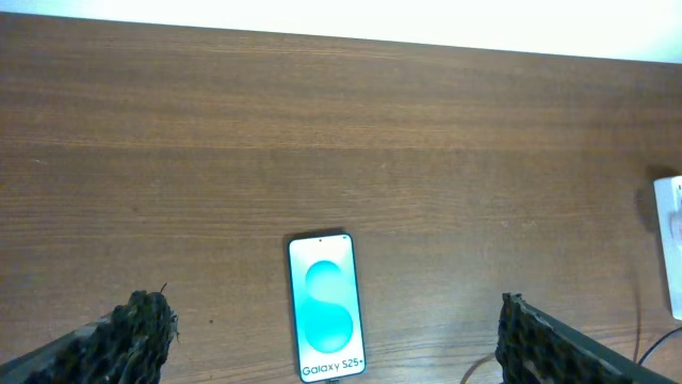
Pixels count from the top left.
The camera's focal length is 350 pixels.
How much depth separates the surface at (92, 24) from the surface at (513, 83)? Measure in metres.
0.108
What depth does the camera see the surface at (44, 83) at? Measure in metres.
0.372
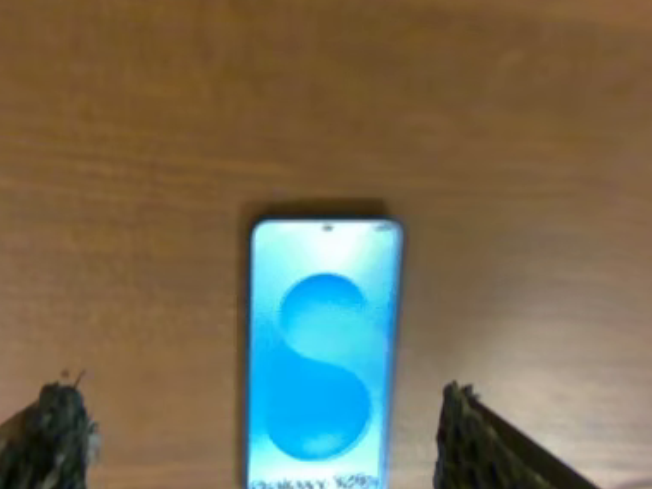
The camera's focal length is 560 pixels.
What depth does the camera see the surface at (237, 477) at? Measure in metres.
0.300
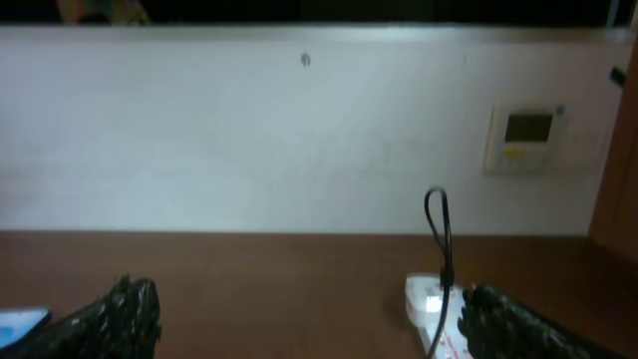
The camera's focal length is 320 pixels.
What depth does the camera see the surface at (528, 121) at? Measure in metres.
0.595
